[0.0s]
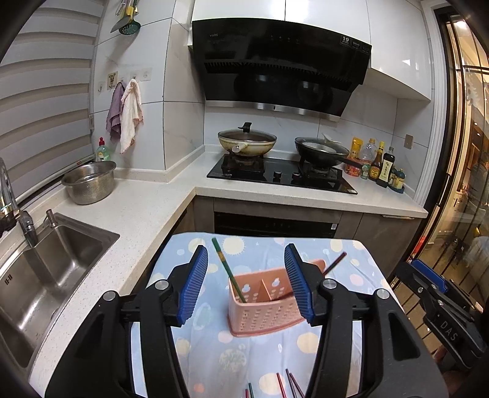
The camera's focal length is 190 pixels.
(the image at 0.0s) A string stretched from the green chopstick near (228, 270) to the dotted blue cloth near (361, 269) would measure 45.2 cm.
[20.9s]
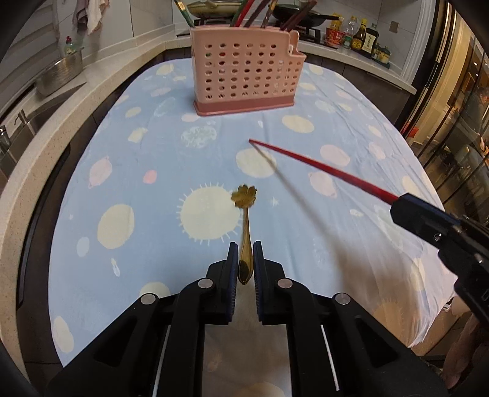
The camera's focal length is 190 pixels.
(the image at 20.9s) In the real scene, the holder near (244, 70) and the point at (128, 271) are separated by 29.5 cm, point to point.
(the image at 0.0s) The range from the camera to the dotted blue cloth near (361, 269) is 47.8 cm.
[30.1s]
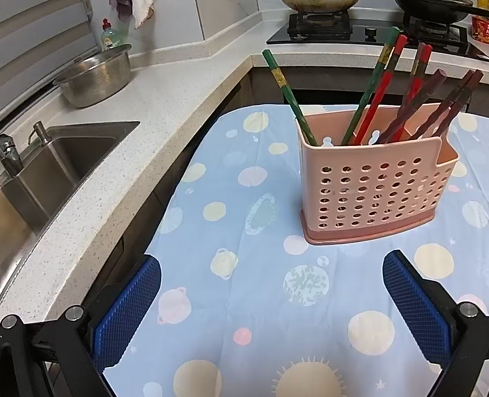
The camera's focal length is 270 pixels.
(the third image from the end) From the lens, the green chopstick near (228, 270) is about 27.8 cm away.
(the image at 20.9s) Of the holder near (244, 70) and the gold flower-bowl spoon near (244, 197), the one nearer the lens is the gold flower-bowl spoon.
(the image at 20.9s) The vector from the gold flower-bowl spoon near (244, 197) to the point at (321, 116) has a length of 23.3 cm.
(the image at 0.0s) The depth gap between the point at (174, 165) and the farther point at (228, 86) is 14.4 cm.
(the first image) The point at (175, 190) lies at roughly 72.1 cm from the camera.
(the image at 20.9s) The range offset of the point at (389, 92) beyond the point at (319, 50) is 10.9 cm.
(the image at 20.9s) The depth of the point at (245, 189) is 20.5 cm.
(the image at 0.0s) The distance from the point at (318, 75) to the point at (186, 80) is 69.1 cm.
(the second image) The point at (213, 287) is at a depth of 7.6 cm.
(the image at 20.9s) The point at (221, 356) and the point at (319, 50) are 93.5 cm apart.
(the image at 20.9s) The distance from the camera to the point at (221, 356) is 11.4 cm.
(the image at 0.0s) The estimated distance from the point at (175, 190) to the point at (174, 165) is 17.9 cm.
